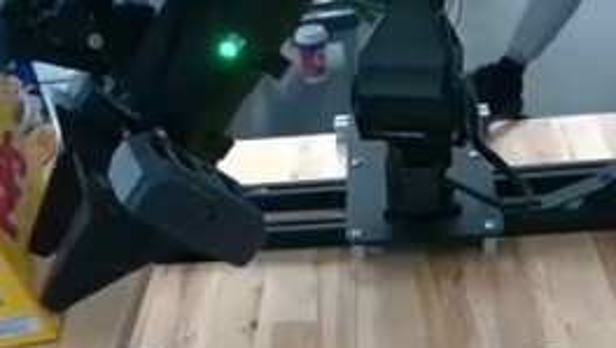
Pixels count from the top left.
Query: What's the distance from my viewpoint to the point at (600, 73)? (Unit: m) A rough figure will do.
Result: 2.54 meters
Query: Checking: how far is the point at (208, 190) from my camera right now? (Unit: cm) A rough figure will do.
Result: 26 centimeters
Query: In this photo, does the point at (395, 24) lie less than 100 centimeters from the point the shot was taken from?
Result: Yes
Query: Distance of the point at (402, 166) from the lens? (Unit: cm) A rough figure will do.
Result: 61 centimeters
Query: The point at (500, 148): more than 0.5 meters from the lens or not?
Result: Yes
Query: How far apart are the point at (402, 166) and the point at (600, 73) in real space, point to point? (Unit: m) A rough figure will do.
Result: 2.15 meters
